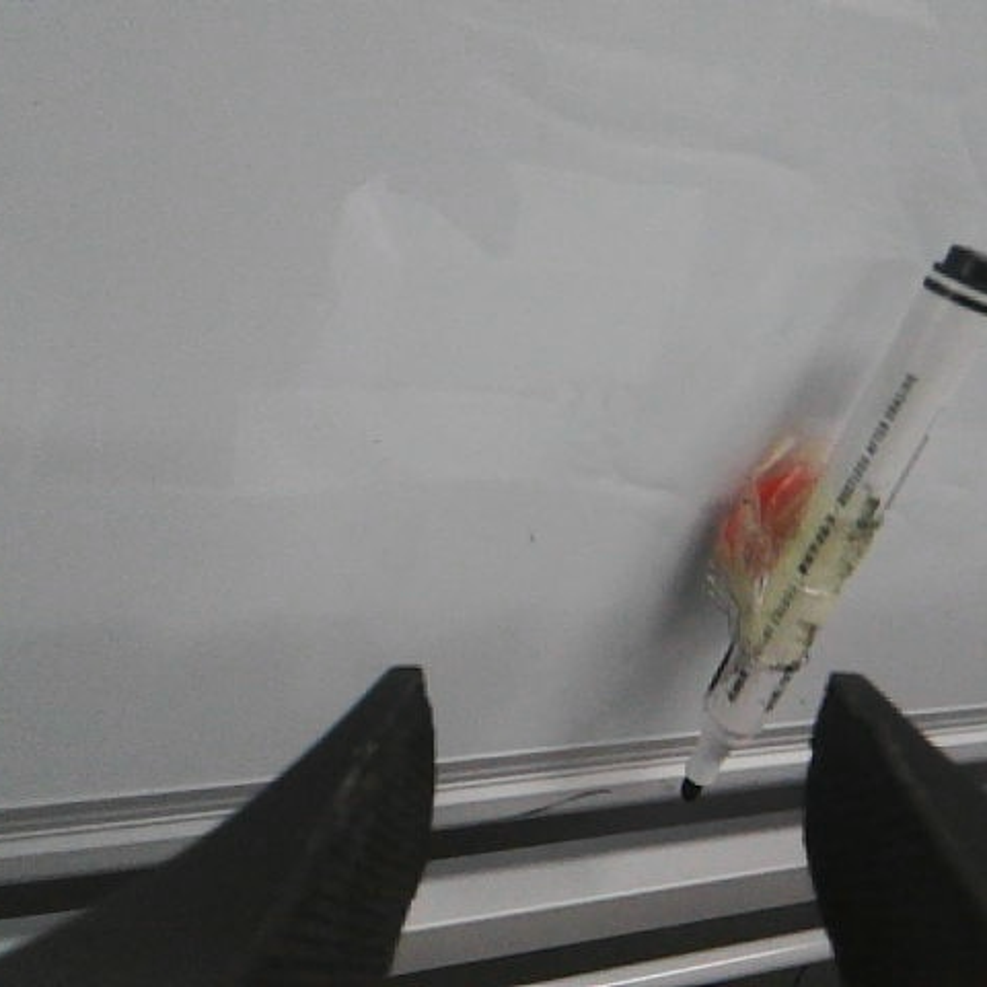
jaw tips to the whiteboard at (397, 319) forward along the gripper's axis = 6 centimeters.
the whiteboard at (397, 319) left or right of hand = Left.
